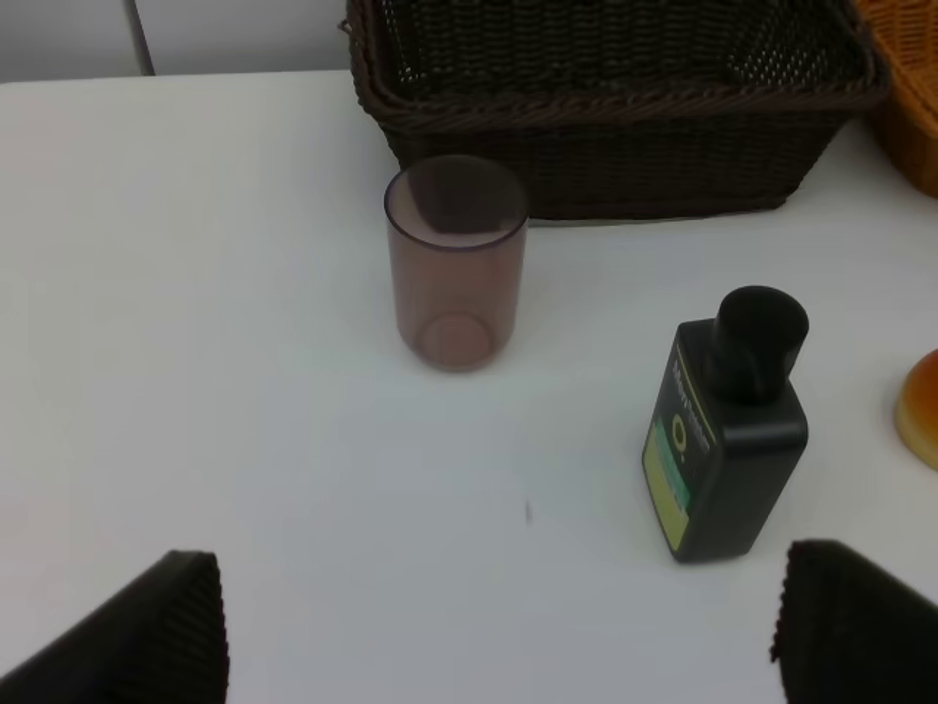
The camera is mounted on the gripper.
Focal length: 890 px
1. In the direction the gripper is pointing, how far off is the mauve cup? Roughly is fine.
330mm
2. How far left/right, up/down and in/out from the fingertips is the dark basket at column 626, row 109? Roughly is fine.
right: 77mm; up: 13mm; forward: 373mm
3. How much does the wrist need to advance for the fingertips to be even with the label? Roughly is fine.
227mm
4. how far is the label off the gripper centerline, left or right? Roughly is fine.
right: 84mm
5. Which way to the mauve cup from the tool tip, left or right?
left
